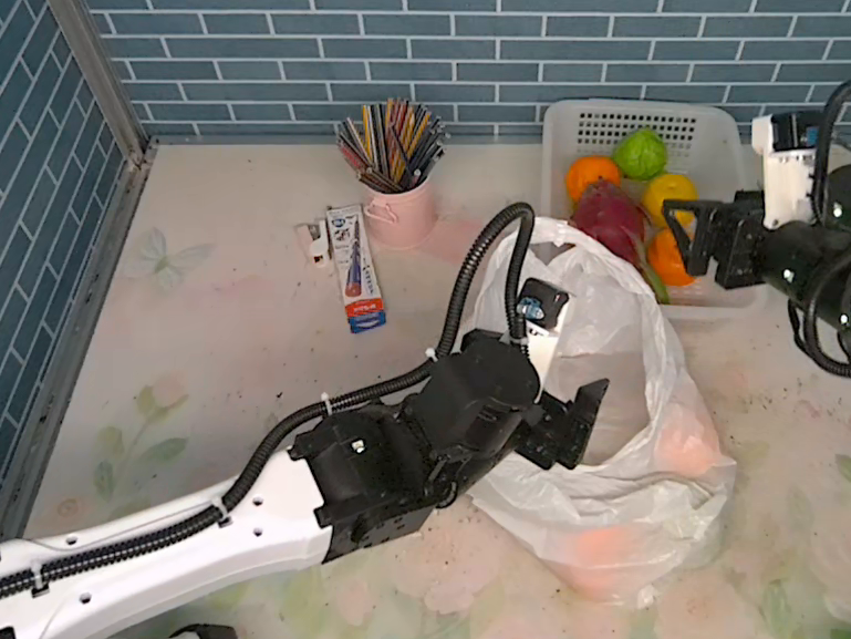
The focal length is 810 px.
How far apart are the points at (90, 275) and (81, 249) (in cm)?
3.8
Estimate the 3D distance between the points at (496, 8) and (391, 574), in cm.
70.4
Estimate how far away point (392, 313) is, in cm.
104.4
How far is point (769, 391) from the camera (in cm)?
97.5
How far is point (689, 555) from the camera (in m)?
0.782
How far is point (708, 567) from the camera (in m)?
0.830
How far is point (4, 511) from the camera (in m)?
0.928
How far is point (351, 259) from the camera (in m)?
1.079
